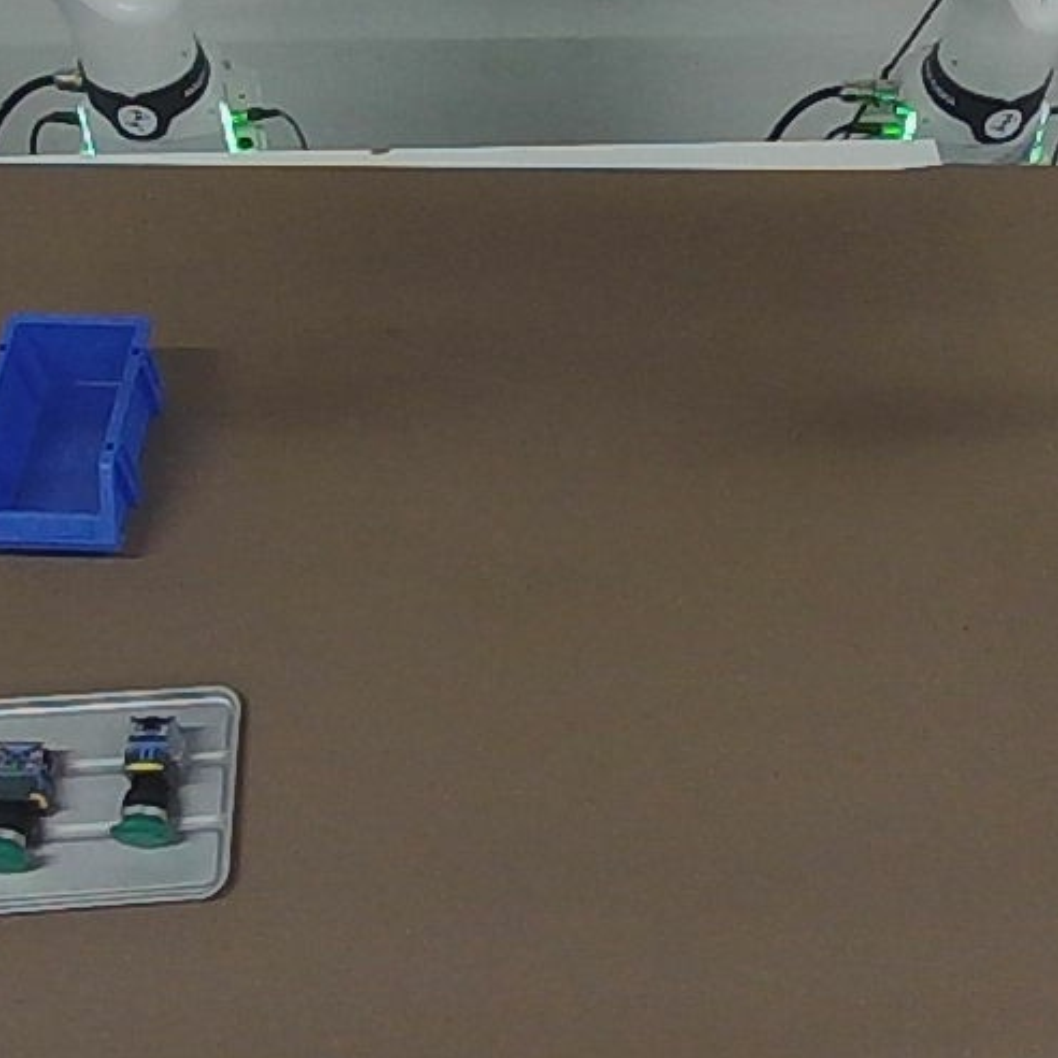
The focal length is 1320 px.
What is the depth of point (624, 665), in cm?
95.1
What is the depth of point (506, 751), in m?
0.910
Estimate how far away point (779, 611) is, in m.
0.981
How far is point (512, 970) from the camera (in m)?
0.827
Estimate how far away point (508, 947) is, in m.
0.839
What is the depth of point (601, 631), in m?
0.966
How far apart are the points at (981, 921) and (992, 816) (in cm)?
7.1
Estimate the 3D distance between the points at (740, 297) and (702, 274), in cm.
4.1
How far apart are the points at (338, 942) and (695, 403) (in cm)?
49.4
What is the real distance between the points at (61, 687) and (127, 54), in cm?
60.5
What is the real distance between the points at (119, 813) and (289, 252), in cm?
51.7
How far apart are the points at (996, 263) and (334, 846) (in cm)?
74.9
